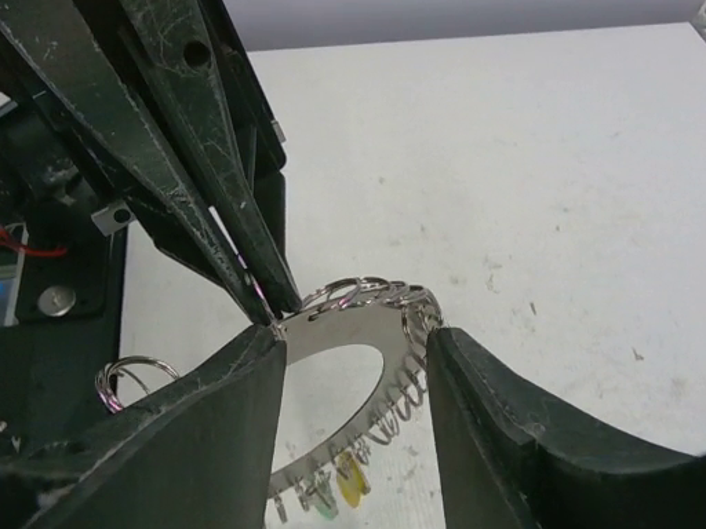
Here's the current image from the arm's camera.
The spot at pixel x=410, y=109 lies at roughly 666 mm from the camera.
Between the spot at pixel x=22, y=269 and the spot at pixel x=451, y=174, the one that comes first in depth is the spot at pixel x=22, y=269.
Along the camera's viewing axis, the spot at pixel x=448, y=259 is 546 mm out.
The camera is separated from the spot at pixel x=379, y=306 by 172 mm.
